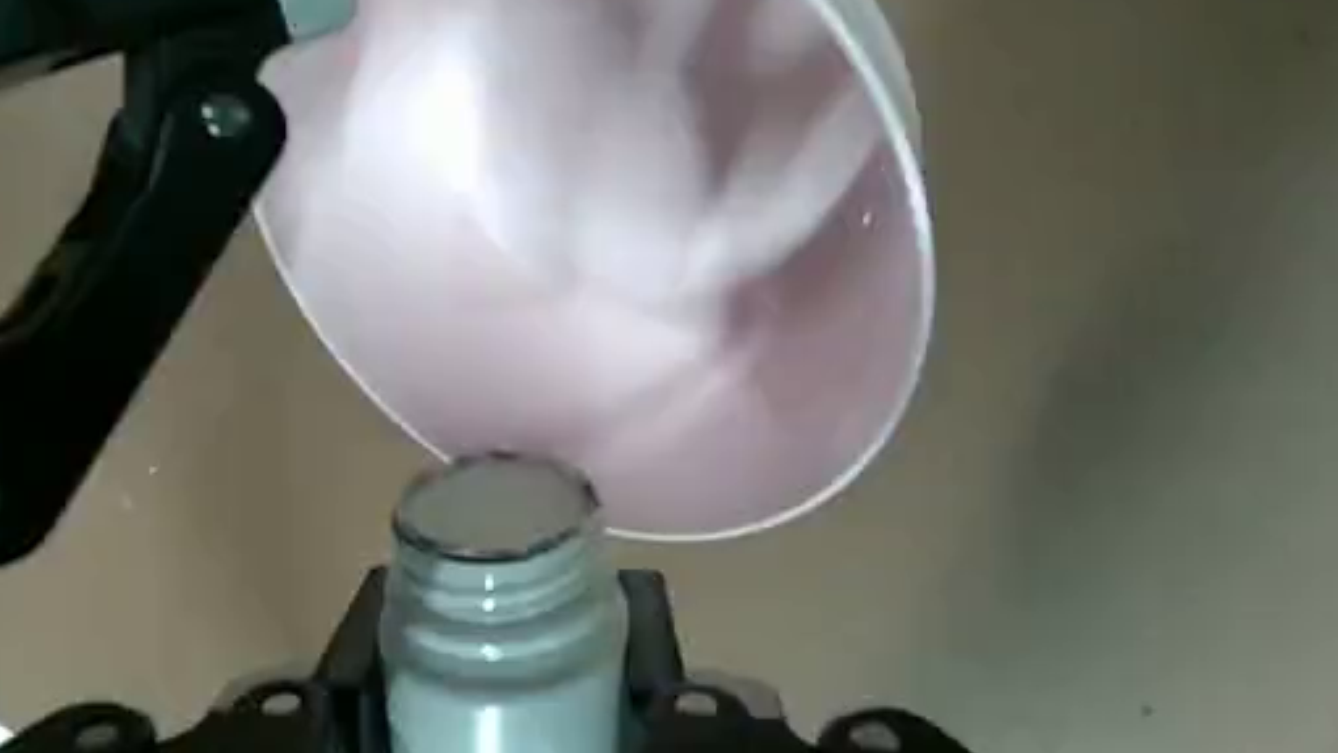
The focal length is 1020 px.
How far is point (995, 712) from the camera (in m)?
0.360
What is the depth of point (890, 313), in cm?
15.4
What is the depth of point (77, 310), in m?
0.106
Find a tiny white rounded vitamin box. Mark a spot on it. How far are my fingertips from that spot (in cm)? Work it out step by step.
Where the fingertips would meet: pixel (520, 620), depth ≈ 15.6 cm
Tiny white rounded vitamin box: pixel (494, 659), depth ≈ 11.9 cm
Forward = object depth - fingertip depth = 11.9 - 15.6 = -3.7 cm
Right of the fingertips ≈ -0.1 cm
Down from the fingertips ≈ -0.7 cm
Straight-line distance = sqrt(forward^2 + right^2 + down^2) = sqrt((-3.7)^2 + (-0.1)^2 + (-0.7)^2) = 3.8 cm
